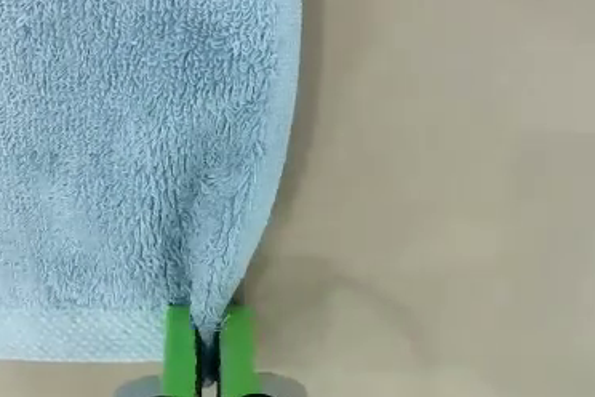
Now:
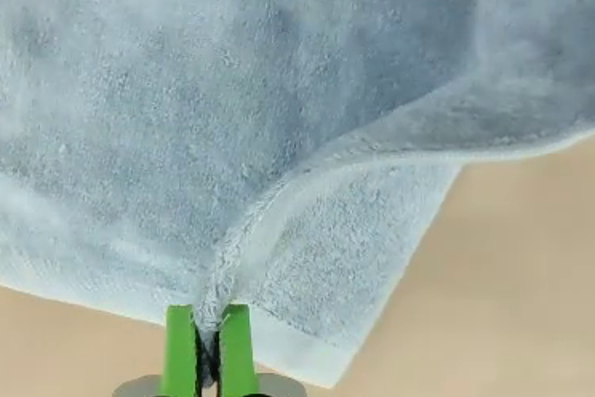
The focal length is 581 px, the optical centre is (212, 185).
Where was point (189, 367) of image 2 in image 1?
on the gripper
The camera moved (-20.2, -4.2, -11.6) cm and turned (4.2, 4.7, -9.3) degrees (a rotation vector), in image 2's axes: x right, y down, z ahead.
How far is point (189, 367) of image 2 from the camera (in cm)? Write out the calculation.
Match in image 1: it moves with the camera, so can't triangulate
Depth ≈ 11.8 cm
